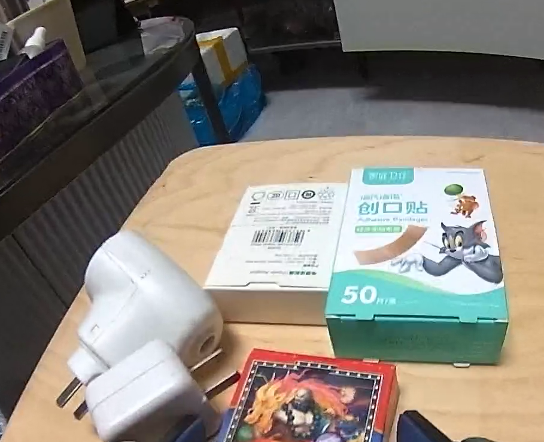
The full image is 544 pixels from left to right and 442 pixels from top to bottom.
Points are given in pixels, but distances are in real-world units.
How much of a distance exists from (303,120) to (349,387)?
1138mm

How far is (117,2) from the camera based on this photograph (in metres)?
0.593

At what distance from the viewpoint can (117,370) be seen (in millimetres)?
152

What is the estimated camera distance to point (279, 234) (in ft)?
0.704

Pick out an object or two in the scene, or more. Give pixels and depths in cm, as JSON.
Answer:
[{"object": "white cabinet", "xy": [459, 11], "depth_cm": 92.0}, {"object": "dark oval table", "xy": [131, 76], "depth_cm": 41.0}]

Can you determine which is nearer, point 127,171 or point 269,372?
point 269,372

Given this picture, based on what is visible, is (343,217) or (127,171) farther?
(127,171)

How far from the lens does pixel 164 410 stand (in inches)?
5.59

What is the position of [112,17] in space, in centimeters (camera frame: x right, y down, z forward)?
(-23.5, -31.2, 58.7)

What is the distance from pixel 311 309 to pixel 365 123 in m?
1.034

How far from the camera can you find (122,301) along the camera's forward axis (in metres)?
0.172

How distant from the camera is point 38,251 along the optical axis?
0.387 m

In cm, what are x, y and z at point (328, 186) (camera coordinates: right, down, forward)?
(3.0, -1.9, 23.5)

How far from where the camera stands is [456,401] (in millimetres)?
153

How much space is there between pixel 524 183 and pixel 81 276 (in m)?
0.405

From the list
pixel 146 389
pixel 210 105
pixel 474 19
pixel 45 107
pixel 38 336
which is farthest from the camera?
pixel 474 19

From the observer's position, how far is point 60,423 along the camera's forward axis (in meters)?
0.188

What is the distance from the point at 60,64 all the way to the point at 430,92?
1100 millimetres
